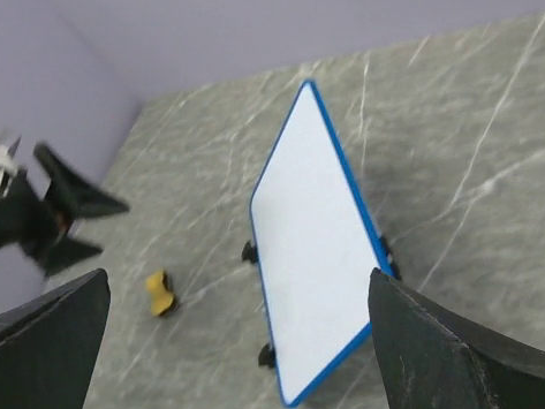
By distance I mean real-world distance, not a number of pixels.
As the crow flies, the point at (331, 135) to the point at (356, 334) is 193 mm.
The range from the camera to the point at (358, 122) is 654 mm.
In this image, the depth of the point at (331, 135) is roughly 443 mm.
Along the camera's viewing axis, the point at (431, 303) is 115 mm out.
